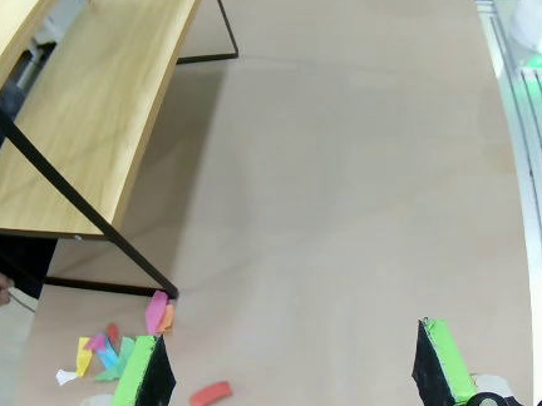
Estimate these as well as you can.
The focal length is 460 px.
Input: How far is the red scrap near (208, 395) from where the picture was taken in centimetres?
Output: 44.4 cm
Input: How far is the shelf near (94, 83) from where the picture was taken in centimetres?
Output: 49.3 cm
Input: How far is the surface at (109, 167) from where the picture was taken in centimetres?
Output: 41.8 cm
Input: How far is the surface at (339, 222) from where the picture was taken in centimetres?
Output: 52.2 cm
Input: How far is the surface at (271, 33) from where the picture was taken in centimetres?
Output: 72.4 cm
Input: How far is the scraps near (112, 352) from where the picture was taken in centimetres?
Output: 48.8 cm
